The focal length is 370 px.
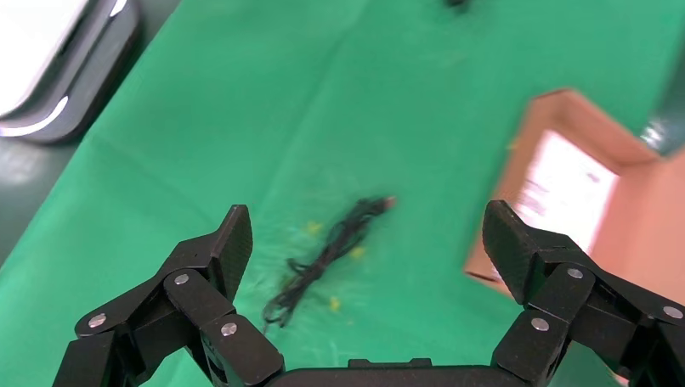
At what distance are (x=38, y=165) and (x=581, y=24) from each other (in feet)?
2.109

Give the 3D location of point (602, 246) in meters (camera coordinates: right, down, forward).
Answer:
(0.338, 0.069, 0.476)

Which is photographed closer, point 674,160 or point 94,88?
point 94,88

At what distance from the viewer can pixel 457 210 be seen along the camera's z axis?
1.403 feet

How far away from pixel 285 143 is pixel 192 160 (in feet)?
0.287

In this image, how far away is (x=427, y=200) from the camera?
1.361ft

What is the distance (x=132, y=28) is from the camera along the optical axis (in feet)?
1.108

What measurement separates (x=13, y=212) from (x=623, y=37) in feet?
2.442

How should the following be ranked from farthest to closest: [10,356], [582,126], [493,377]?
[582,126] > [10,356] > [493,377]

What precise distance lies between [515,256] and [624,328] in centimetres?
3.6

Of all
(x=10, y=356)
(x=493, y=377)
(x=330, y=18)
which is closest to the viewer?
(x=493, y=377)

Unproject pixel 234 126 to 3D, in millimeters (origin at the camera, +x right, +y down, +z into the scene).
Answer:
(-102, -63, 351)

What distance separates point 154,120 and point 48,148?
0.090 m

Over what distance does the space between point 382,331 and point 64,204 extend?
32.0cm

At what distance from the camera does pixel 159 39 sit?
13.10 inches

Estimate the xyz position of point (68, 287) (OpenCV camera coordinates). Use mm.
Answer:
(-229, 78, 307)

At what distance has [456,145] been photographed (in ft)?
1.408

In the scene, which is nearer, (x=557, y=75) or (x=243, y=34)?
(x=243, y=34)

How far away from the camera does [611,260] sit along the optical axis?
46.0cm

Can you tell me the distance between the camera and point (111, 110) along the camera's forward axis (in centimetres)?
32.0

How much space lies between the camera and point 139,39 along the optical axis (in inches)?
13.43

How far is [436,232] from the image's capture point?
41.8cm

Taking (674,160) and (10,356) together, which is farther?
(674,160)
